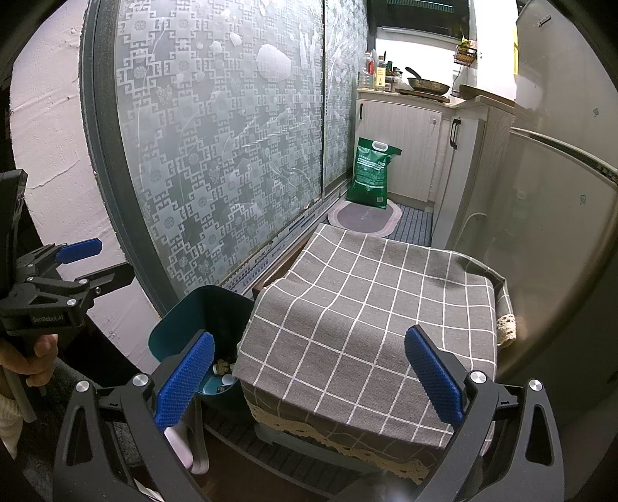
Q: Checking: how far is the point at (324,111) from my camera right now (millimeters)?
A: 955 mm
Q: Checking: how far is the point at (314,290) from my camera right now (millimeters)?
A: 277 mm
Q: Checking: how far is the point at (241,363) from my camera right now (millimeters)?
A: 220 mm
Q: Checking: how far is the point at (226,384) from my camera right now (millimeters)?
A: 574 mm
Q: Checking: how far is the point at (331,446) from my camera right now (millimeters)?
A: 225 mm
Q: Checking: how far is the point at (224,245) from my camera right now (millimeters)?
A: 690 mm
